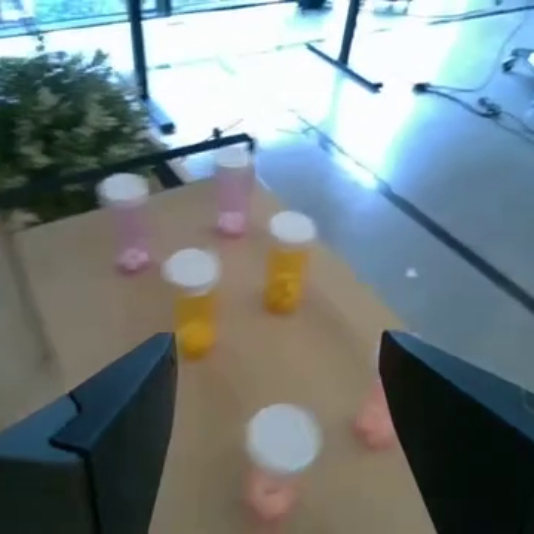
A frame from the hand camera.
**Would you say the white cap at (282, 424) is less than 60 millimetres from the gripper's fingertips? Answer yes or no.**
No.

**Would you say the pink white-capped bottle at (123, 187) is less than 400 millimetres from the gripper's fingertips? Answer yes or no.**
Yes.

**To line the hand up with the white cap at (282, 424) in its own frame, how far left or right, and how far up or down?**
5 millimetres right, 62 millimetres down.

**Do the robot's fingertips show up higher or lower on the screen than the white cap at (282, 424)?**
Higher.

